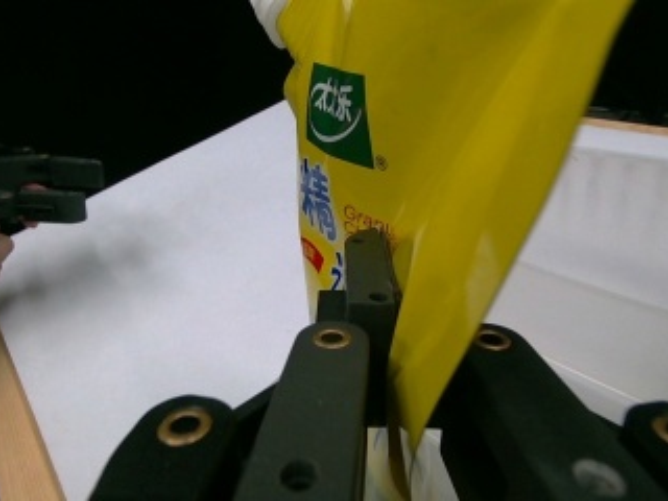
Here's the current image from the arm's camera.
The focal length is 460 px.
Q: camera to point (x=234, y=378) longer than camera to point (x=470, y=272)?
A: Yes.
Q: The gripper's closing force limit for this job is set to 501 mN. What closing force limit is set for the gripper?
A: The gripper's closing force limit is set to 501 mN.
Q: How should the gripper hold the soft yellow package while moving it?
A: Gently but firmly, without squeezing hard
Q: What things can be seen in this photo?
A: A yellow pouch with a white cap, black gripper parts, a white surface with a wooden edge, and a white bin-like object are in view.
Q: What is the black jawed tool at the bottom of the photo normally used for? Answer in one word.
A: Gripping
